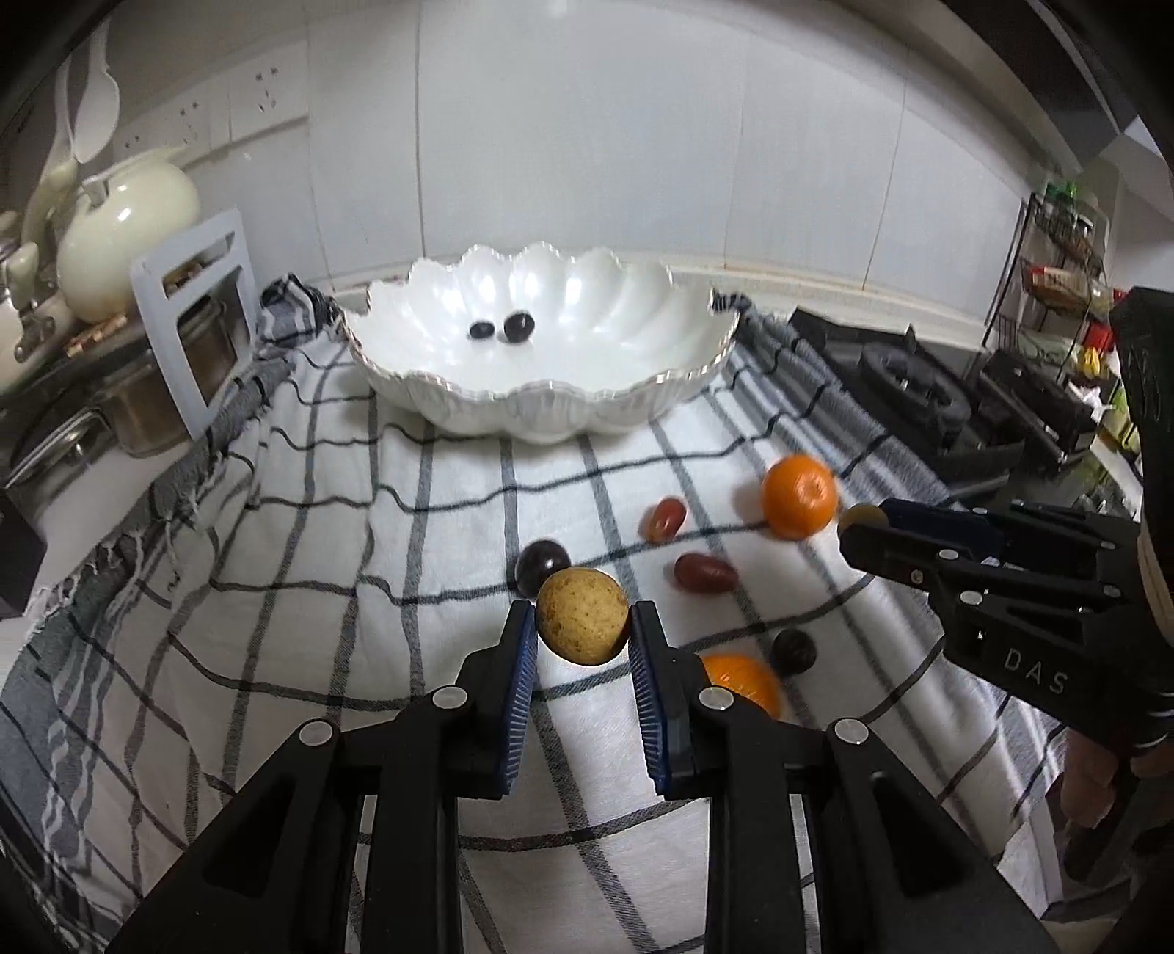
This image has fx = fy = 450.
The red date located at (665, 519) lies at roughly 23.2 centimetres from the camera.
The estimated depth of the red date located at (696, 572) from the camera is 21.0 centimetres.
